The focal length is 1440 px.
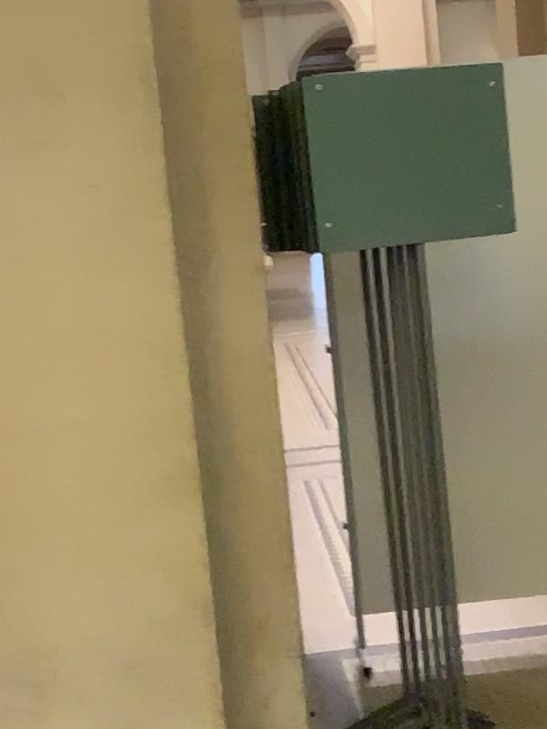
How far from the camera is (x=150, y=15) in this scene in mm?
2935

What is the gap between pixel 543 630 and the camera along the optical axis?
472 cm

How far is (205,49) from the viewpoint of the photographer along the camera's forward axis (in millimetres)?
3039

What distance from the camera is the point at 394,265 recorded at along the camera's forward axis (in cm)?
346

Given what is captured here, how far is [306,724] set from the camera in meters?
3.66

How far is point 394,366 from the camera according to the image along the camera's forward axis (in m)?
3.53

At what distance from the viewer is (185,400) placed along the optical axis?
3.03 meters

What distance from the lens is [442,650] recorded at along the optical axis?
12.3 ft

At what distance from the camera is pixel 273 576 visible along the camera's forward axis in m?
3.21

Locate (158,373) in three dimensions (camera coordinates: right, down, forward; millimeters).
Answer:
(-233, 18, 2948)

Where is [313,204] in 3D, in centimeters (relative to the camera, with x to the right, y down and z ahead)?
(9, -37, 334)
